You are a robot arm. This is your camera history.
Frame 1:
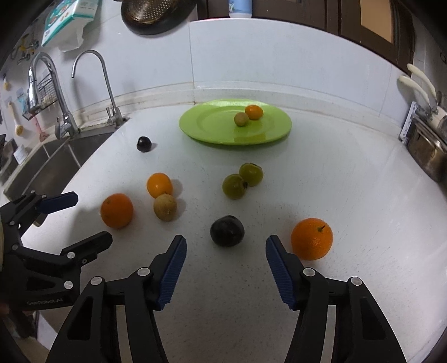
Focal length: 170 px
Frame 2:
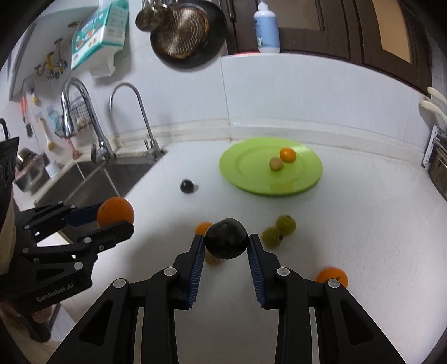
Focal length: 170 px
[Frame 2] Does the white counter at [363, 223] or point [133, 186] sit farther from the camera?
point [133, 186]
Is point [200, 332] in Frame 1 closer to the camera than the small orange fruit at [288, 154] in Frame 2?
yes
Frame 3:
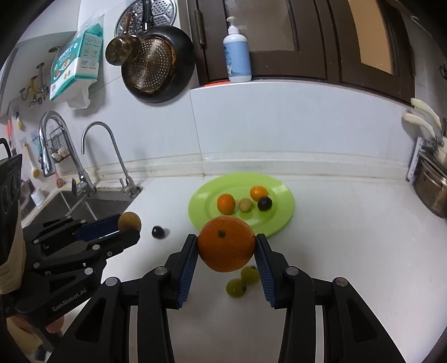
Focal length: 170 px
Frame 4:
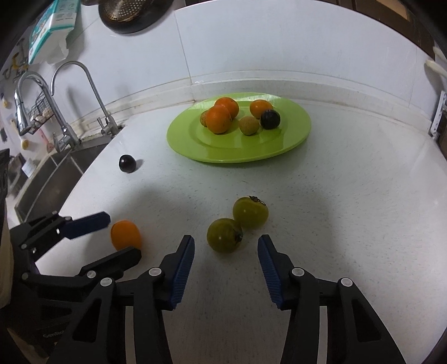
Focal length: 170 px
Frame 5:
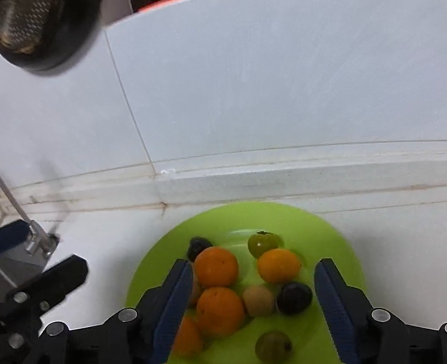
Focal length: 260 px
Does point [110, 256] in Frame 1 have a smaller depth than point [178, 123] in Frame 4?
yes
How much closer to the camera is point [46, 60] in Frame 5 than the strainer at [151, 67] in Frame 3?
6.4 centimetres
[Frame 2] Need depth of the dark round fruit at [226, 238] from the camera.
approx. 10.7 centimetres
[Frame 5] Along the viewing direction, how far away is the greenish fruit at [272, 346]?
approx. 15.8 centimetres
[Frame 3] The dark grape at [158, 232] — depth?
approx. 30.4 centimetres
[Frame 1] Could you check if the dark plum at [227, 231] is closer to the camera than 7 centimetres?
no
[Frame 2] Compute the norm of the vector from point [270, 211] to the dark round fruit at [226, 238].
approx. 17.8 centimetres
